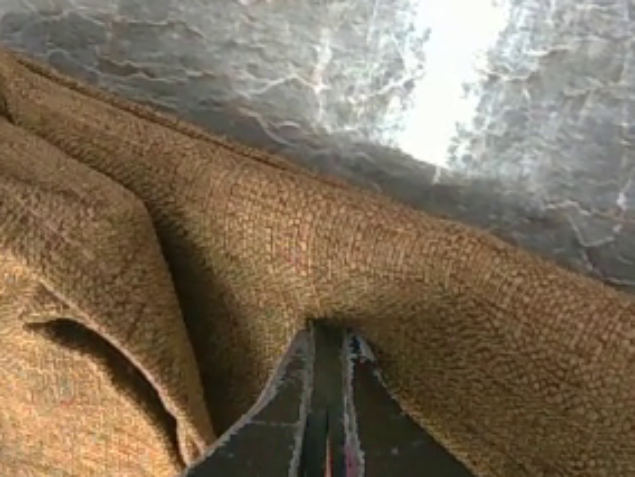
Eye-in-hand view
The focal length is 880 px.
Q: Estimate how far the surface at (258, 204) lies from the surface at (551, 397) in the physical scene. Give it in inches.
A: Roughly 2.1 in.
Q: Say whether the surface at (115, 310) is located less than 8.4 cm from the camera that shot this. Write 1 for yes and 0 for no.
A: 0
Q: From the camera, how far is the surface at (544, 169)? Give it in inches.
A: About 4.9 in.
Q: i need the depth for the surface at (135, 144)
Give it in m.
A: Approximately 0.151 m.
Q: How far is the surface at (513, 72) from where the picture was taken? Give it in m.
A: The depth is 0.120 m.
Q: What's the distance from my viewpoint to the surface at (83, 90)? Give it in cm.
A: Around 16.0 cm.
